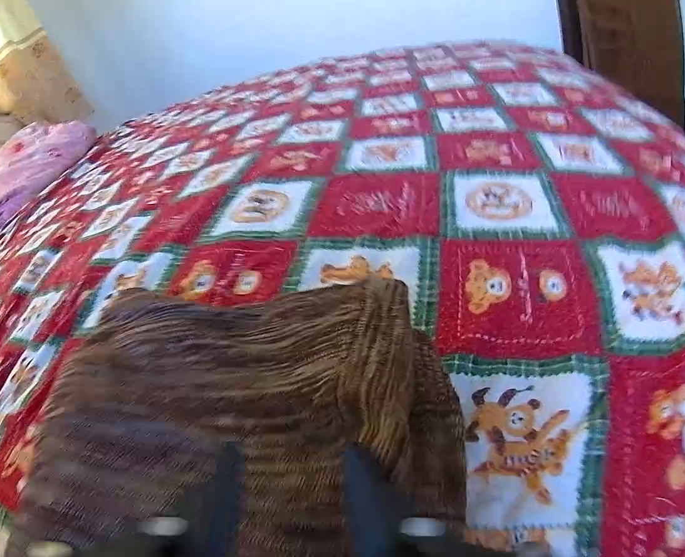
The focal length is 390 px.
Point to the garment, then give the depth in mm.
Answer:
[235,422], 145 mm

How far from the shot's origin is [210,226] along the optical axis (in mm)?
316

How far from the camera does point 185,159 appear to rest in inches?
20.97

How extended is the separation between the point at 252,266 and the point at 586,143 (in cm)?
34.8

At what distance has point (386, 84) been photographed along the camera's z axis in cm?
59.8

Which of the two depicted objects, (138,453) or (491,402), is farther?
(491,402)

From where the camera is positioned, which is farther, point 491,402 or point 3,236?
point 3,236

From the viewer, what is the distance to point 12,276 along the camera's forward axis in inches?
17.08

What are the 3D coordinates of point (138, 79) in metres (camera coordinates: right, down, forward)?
(-1.163, -1.295, 1.903)

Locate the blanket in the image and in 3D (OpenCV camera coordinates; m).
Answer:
(599, 309), at (0.143, 0.009, 0.178)

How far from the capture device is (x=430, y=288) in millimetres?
219

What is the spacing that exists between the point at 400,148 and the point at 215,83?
2.005 m

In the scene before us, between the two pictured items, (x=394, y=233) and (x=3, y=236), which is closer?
(x=394, y=233)

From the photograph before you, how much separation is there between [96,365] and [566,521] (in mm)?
227

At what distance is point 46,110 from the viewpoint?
1.288 m

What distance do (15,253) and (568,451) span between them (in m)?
0.775

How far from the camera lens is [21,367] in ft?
0.850

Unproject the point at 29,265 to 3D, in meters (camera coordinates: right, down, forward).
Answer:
(-0.461, -0.044, 0.439)

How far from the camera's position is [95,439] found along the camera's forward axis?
13.2cm
